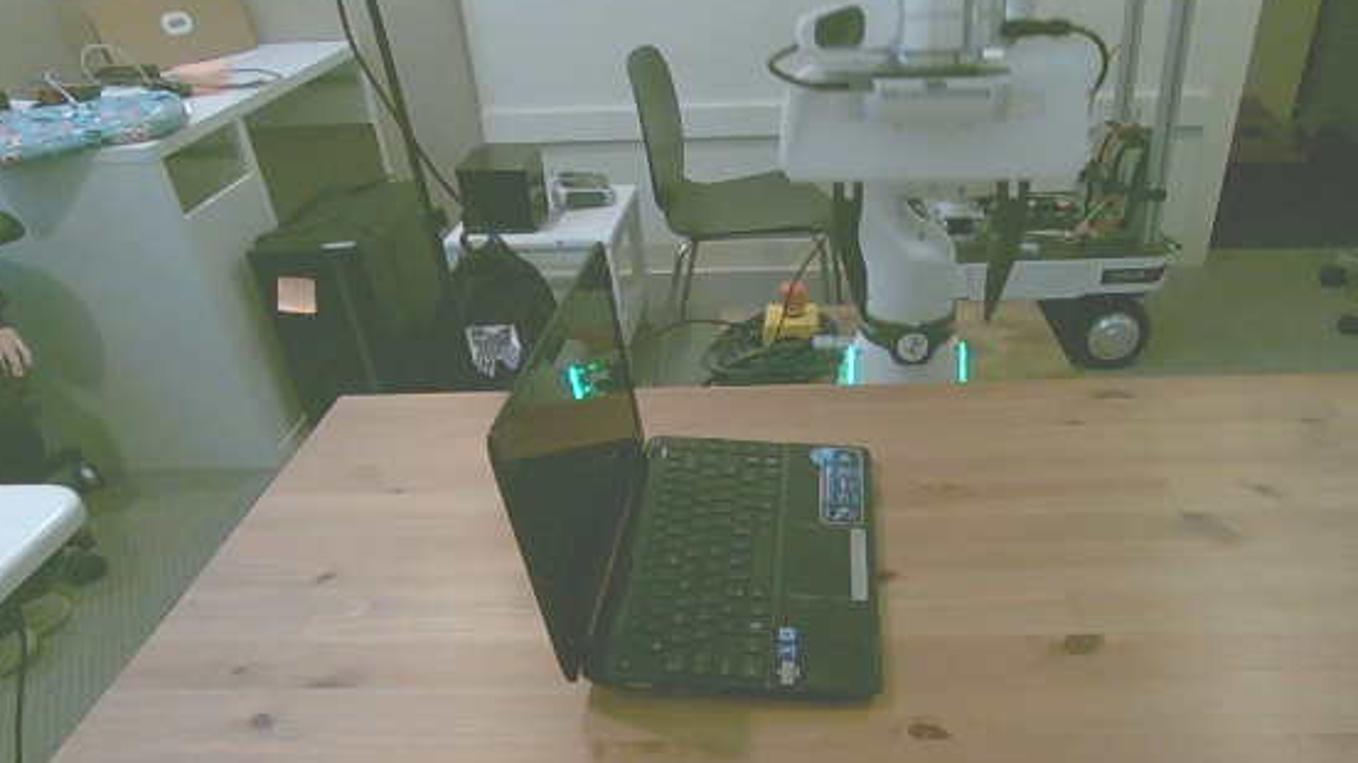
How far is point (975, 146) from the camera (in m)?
0.626
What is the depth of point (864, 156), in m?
0.638
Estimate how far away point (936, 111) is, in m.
0.623
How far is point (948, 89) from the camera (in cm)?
61.7
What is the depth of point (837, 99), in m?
0.628
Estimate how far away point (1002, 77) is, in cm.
60.7
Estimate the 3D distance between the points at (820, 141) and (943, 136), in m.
0.080
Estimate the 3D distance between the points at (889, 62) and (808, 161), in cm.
7.9
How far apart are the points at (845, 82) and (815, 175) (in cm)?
6.2
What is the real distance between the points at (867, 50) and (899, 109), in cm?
4.6
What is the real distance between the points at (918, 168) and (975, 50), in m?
0.081
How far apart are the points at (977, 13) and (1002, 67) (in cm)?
4.1
